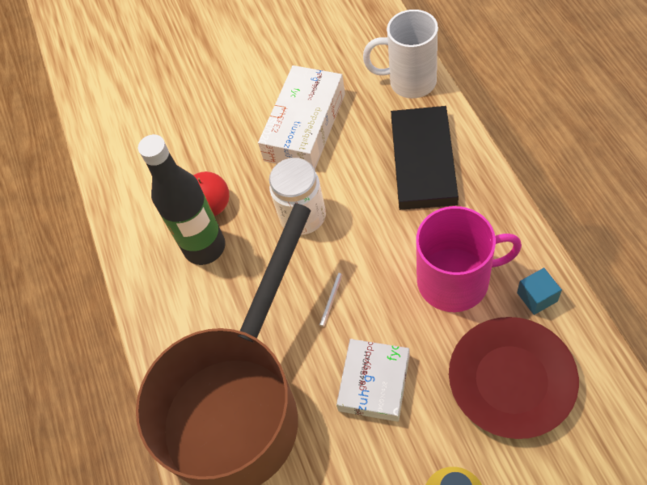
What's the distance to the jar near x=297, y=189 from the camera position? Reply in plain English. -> 94.9 centimeters from the camera.
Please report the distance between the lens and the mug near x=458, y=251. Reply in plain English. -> 98.7 centimeters or so.
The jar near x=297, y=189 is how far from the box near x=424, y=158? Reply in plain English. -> I get 20.1 centimeters.
